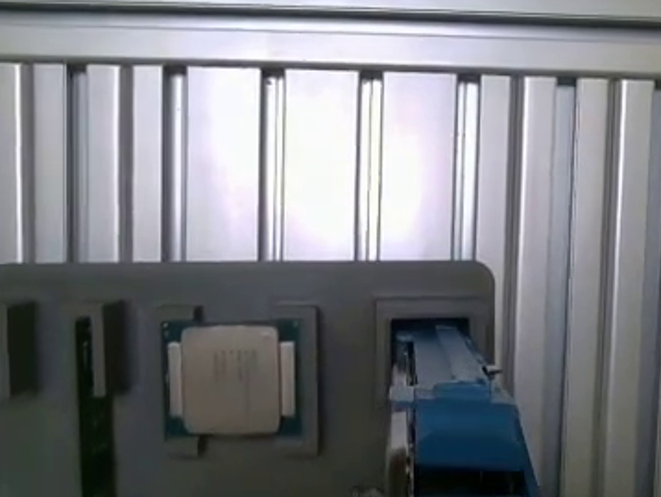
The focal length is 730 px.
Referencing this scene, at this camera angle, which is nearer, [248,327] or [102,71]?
[248,327]

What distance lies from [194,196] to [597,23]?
0.176m

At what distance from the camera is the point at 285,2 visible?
298mm

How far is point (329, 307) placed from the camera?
0.947 feet

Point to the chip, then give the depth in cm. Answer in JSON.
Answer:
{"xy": [231, 383], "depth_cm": 27.9}

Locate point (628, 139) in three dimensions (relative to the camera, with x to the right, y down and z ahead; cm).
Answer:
(12.0, -4.4, 28.9)

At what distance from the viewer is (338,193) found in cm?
29.7

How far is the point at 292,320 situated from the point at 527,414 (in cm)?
10.3

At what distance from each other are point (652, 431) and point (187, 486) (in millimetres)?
193

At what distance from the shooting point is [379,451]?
0.287m

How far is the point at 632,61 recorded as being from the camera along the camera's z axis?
28.9cm

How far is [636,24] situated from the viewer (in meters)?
0.290

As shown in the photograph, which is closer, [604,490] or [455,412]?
[455,412]

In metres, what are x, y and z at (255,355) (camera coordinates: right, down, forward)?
(-0.028, 0.041, 0.278)

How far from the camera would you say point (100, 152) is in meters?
0.304

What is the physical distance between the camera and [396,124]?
296 mm

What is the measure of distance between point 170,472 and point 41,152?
138 mm

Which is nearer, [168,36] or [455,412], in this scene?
[455,412]

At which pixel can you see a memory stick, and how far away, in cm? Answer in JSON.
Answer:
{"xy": [91, 442], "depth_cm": 28.0}
